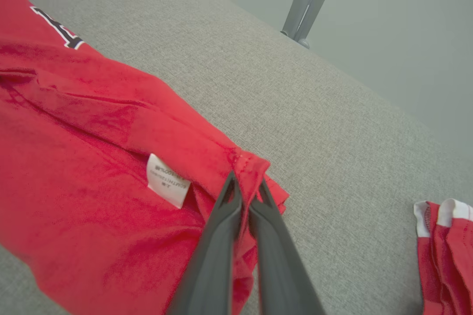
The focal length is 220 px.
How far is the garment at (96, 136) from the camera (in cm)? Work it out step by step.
True size ≈ 14.5 cm
Edges: (10, 251), (145, 73)
Apparent size = √((145 - 10)² + (251 - 73)²) = 223 px
Depth = focal length · true size / apparent size = 220 · 14.5 / 223 = 14.3 cm
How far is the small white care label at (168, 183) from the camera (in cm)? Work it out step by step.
True size ≈ 2.9 cm
Edges: (146, 167), (185, 196)
Apparent size = √((185 - 146)² + (196 - 167)²) = 49 px
Depth = focal length · true size / apparent size = 220 · 2.9 / 49 = 13.0 cm
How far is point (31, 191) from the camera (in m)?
0.126
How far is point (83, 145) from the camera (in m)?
0.145
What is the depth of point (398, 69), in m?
0.510
